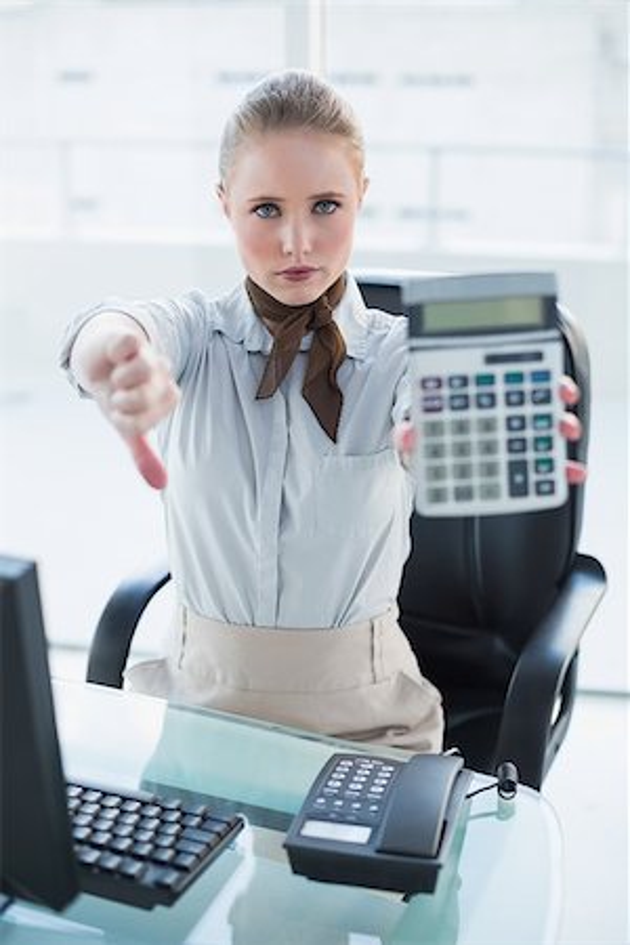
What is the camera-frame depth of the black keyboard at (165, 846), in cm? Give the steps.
Edges: (65, 787), (244, 826)
True span across the line of sight ≈ 14.3 cm
Span in the image = √((244 − 65)² + (826 − 787)²) = 183 px
Focal length ≈ 2150 px
Distance = focal length × true span ÷ span in the image = 2150 × 14.3 ÷ 183 = 168.0 cm
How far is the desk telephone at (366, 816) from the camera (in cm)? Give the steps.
Edges: (288, 828), (455, 826)
True span across the line of sight ≈ 13.1 cm
Span in the image = √((455 − 288)² + (828 − 826)²) = 167 px
Distance = focal length × true span ÷ span in the image = 2150 × 13.1 ÷ 167 = 168.7 cm
